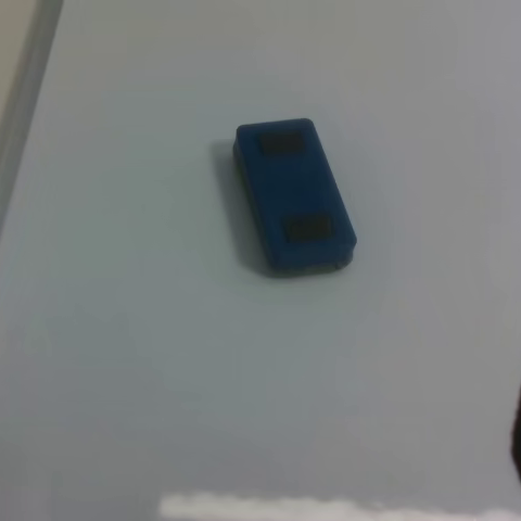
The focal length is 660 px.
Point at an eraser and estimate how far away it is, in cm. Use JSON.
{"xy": [293, 197], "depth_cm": 43.1}
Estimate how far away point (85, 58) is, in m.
0.510
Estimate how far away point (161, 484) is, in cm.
36.1
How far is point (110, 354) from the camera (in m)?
0.398
